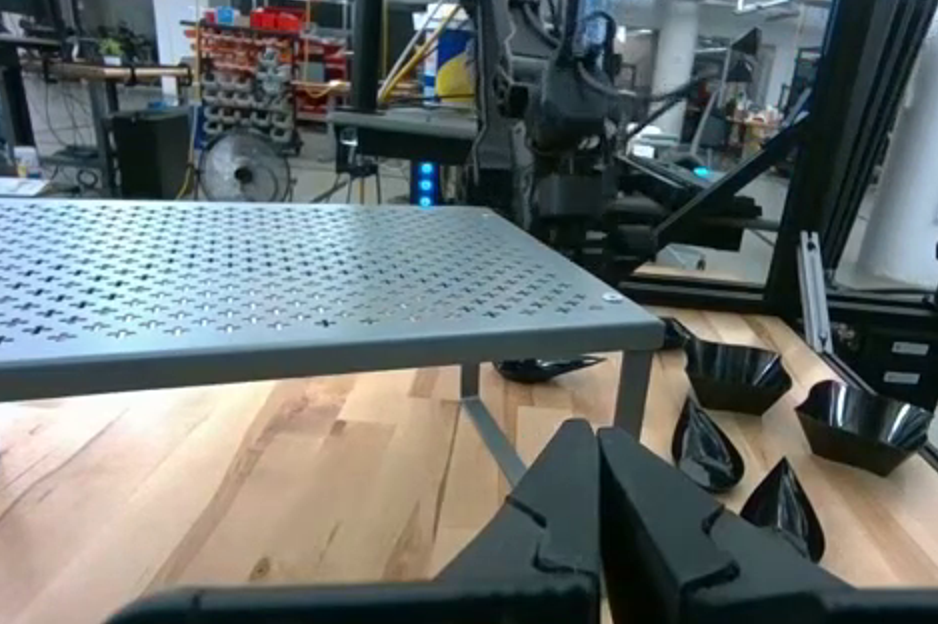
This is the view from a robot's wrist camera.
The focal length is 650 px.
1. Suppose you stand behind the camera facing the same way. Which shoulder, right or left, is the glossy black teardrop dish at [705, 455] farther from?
Left
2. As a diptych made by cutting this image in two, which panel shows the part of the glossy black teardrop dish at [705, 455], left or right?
Right
